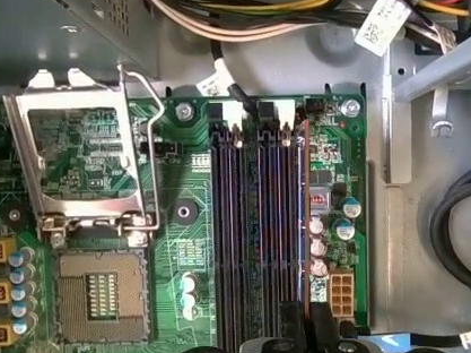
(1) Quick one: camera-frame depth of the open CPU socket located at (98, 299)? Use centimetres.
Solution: 19.7cm.
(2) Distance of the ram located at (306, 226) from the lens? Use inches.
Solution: 7.5in.
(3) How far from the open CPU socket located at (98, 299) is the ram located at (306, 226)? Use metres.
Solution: 0.097m.
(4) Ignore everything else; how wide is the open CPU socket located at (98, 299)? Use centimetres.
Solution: 3.9cm.
